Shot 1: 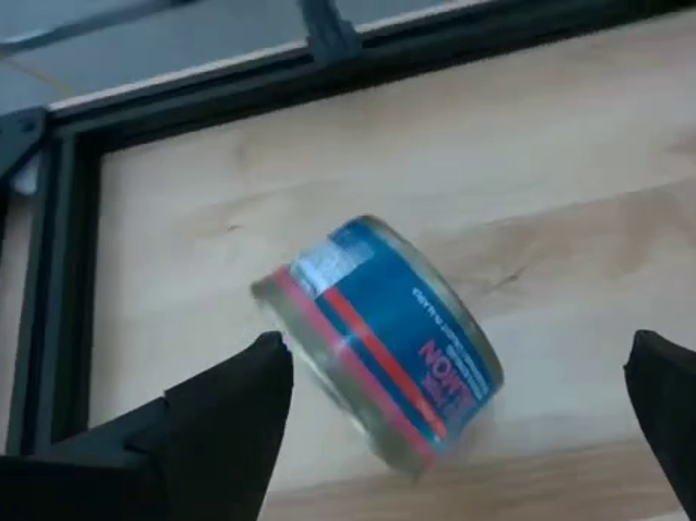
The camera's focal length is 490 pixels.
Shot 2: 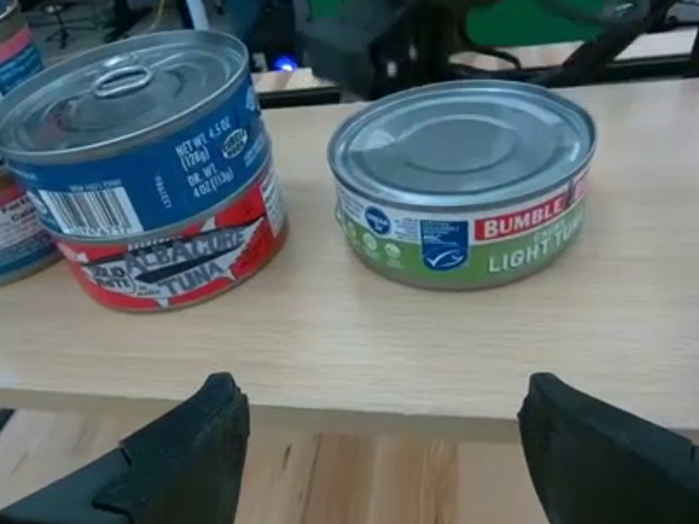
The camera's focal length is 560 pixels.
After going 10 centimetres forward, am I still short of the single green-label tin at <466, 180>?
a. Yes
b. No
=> b
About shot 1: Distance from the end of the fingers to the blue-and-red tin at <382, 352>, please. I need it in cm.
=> 2.4 centimetres
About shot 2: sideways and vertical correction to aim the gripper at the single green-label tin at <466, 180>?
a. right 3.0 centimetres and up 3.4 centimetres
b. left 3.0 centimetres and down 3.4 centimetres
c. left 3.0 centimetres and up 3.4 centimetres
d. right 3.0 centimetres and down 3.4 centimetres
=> a
